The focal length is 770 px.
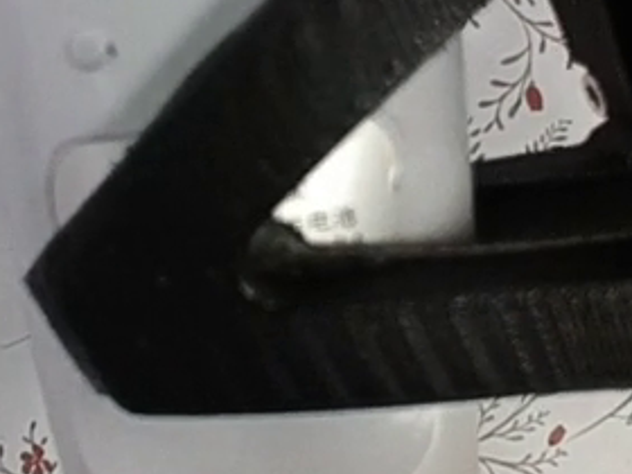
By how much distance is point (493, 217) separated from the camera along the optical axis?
0.229 feet

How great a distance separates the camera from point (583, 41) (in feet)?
0.289

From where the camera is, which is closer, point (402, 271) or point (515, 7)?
point (402, 271)

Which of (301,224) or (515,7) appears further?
(515,7)

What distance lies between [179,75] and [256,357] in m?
0.021

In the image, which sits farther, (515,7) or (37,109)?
(515,7)

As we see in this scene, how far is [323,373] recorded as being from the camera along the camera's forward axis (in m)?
0.055

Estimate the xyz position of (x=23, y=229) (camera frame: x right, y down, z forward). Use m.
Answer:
(-0.025, 0.000, 0.062)

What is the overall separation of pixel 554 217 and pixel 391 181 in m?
0.017

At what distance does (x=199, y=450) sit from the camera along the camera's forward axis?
66 millimetres

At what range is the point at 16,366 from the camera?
0.271 meters

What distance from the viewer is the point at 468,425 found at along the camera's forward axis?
0.072 meters

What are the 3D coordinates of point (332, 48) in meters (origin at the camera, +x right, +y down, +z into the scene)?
(0.001, -0.012, 0.048)

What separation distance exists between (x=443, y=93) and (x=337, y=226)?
14 millimetres

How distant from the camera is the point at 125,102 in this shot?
56mm

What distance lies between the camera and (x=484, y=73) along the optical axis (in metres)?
0.296

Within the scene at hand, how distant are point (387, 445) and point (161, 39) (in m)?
0.040

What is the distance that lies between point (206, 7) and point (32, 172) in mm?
20

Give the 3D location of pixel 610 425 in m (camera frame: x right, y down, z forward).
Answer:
(0.112, 0.073, 0.275)

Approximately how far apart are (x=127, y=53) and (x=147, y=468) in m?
0.037

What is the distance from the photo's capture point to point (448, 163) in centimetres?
6.2
